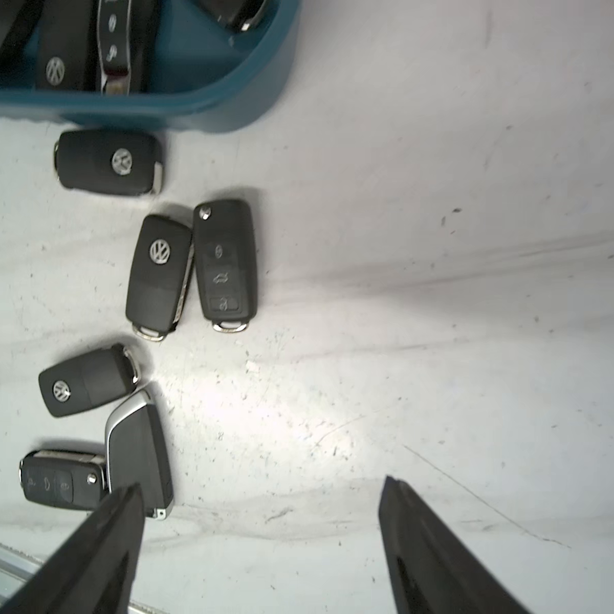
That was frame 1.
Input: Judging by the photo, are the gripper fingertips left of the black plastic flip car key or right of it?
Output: right
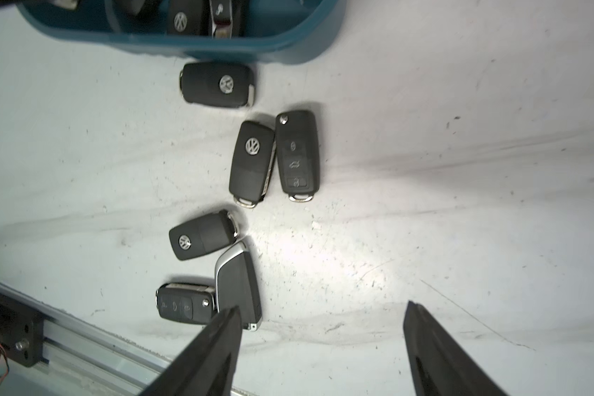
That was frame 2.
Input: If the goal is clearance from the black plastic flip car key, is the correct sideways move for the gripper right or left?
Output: right
